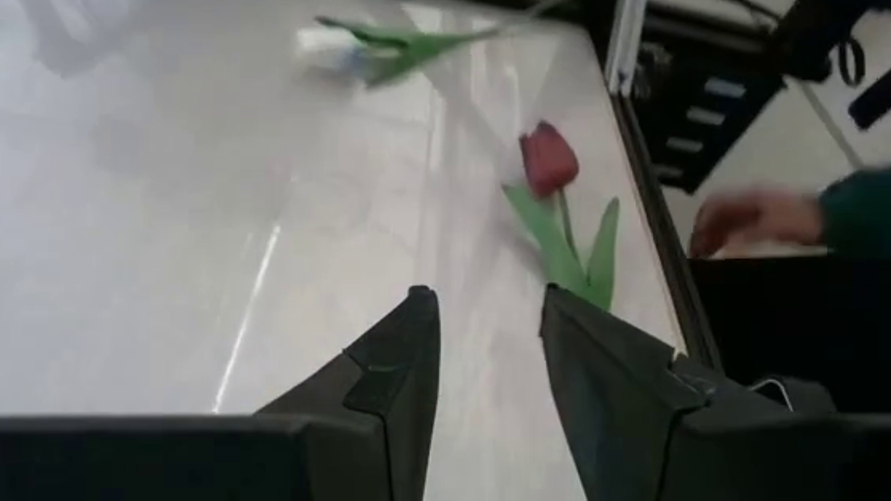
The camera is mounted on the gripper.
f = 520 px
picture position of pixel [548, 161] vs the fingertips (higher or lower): higher
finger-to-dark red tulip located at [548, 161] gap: 23.7 cm
